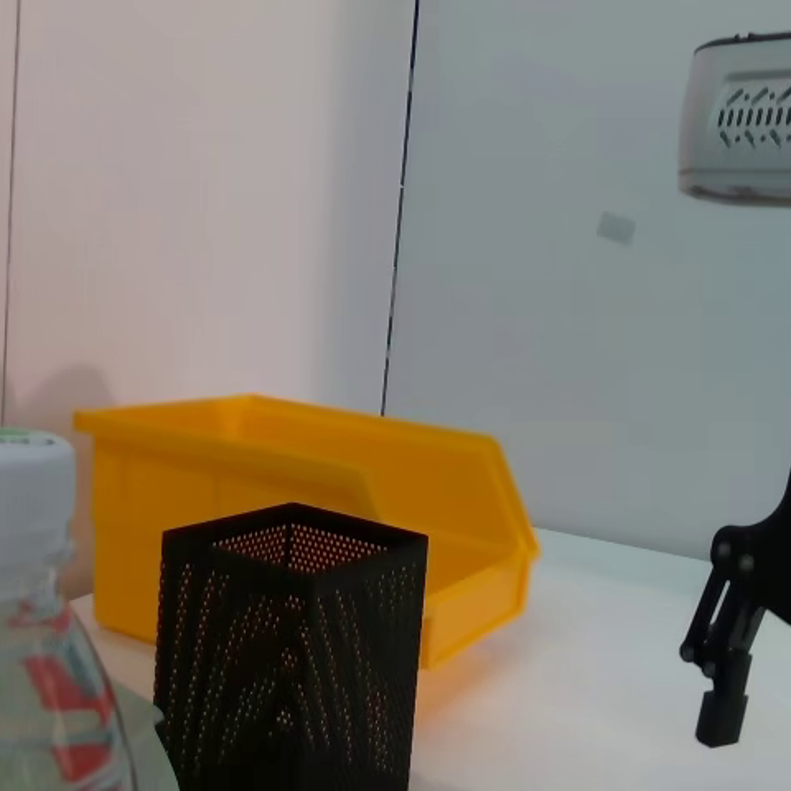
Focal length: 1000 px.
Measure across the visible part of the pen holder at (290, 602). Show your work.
Real size ~ 9.6 cm
Edges: (157, 643), (417, 656)
Size in pixels = sqrt((417 - 157)**2 + (656 - 643)**2) = 260 px
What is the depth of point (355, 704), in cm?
36.0
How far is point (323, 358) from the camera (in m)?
0.821
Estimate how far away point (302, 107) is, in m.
0.751
